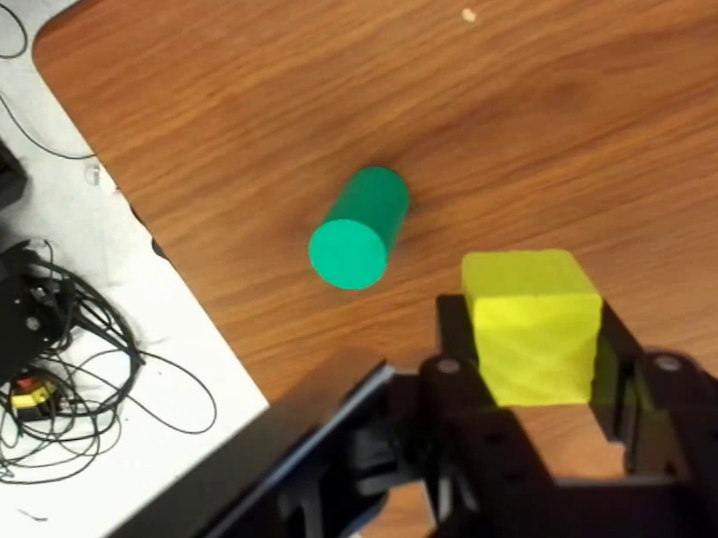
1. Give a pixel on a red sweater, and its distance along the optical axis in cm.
No red sweater in view, so I can't say.
2. Please tell me the depth of the yellow block near (533,348) as seen from the camera. Answer in a sentence.
That's 14.6 centimeters.
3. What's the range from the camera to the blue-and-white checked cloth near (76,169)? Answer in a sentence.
I can't find the blue-and-white checked cloth in this picture.
